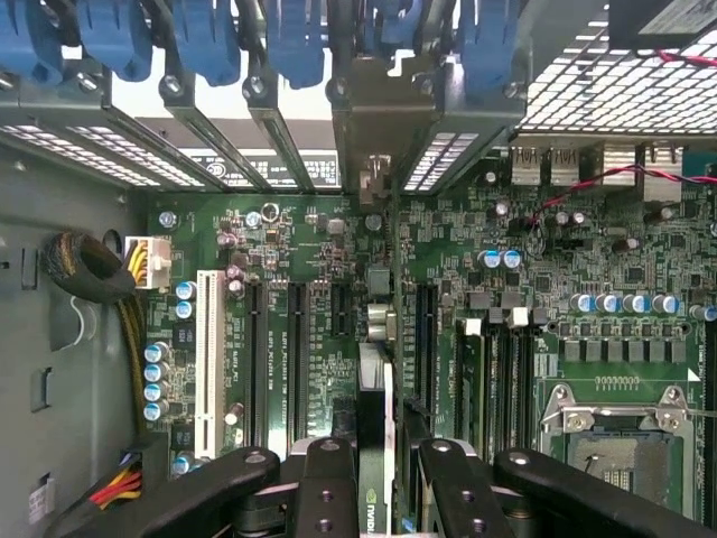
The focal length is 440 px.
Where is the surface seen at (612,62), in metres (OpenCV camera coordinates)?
(0.070, -0.058, 0.120)

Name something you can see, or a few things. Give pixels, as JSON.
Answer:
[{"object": "gpu", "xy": [379, 442]}]

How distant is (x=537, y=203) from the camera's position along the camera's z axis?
0.701 feet

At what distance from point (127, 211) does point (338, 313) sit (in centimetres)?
11.2

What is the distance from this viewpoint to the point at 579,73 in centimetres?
12.8

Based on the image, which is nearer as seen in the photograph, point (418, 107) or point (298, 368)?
point (418, 107)

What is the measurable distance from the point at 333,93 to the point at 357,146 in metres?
0.032

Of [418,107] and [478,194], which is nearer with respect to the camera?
[418,107]

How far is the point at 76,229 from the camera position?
0.566ft

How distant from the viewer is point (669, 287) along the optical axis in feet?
0.709

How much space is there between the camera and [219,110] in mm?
113

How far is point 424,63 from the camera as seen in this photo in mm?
104

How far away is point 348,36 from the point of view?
102 mm

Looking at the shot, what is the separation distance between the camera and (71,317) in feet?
0.558

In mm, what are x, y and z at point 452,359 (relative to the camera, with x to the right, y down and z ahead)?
(46, 41, 215)

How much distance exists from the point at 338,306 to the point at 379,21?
137mm

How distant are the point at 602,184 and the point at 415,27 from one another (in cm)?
13.1

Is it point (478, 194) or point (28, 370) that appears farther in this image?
point (478, 194)
